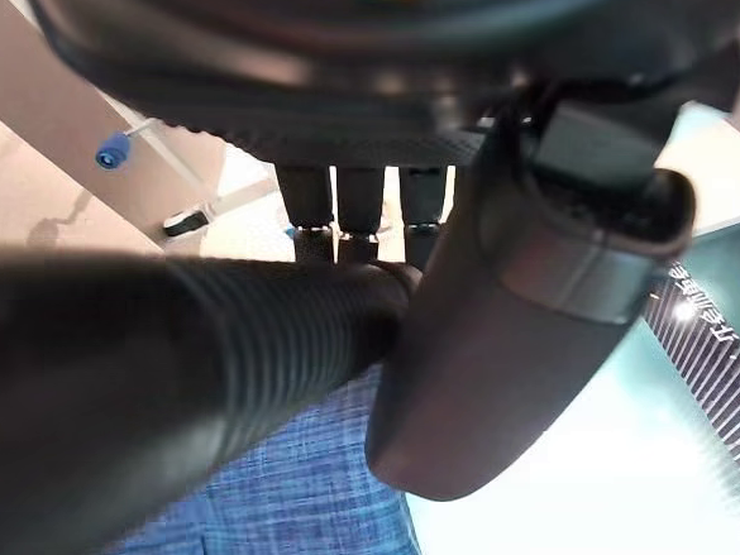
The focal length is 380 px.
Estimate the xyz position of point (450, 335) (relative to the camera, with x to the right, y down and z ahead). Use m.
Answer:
(0.011, 0.008, 0.052)

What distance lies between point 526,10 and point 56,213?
3.219ft

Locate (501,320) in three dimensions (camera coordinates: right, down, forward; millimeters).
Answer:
(17, 5, 48)

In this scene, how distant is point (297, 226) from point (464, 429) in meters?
0.099

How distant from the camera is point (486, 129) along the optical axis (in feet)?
0.198

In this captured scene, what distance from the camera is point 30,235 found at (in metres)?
0.731

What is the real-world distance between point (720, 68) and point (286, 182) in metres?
0.106

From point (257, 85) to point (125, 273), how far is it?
0.028m

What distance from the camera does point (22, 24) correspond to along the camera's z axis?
763mm

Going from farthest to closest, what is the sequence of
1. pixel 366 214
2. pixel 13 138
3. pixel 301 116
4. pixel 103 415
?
pixel 13 138 > pixel 366 214 > pixel 301 116 > pixel 103 415

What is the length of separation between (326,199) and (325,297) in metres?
0.077

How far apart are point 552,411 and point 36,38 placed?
3.648ft

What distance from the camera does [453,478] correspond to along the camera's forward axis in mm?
69

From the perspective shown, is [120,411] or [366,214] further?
[366,214]

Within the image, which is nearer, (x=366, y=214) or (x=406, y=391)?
(x=406, y=391)

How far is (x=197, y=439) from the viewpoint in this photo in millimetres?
44

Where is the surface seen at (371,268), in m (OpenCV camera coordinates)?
(0.000, -0.002, 0.081)

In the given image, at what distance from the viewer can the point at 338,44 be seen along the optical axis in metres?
0.045

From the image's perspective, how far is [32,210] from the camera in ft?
2.450

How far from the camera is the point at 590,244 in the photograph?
0.041 metres

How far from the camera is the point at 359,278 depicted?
0.243 feet

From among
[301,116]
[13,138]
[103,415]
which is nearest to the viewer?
[103,415]

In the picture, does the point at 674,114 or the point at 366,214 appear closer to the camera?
the point at 674,114
